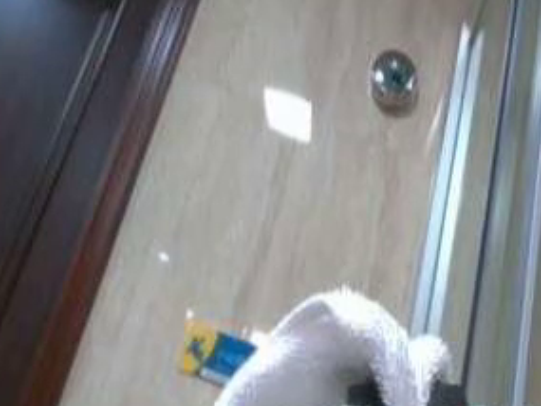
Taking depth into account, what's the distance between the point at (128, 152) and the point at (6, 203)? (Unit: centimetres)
About 26.3 centimetres.
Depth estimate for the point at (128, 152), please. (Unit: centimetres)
About 110.6 centimetres.
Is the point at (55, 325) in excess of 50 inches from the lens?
No.
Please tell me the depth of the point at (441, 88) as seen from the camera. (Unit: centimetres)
About 114.4 centimetres.
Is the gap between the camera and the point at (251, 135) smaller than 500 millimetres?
No.
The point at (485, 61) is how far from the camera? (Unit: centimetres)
About 106.7 centimetres.
